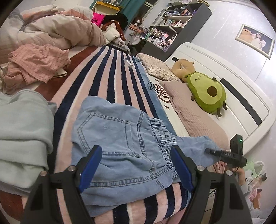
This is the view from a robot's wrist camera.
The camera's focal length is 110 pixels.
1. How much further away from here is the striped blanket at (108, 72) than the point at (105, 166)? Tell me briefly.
Close to 41.4 cm.
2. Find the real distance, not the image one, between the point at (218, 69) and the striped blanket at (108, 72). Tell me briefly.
I get 97.9 cm.
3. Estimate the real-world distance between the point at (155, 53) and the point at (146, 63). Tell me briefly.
Around 50.7 cm, point to point.
